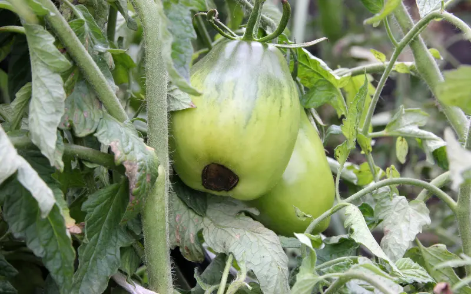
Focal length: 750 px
Input: Of the brown rot lesion at 218,177 and the diseased leaf at 46,89, which sits deeper in the scene?
[a] the brown rot lesion
[b] the diseased leaf
Output: a
Input: Tell me how far into the scene the thin stem at 392,62 sits, measured from the camera.
[a] 947mm
[b] 431mm
Output: b
Input: What is the depth value of point 258,130?
[a] 378mm
[b] 795mm
[c] 180mm
Output: a
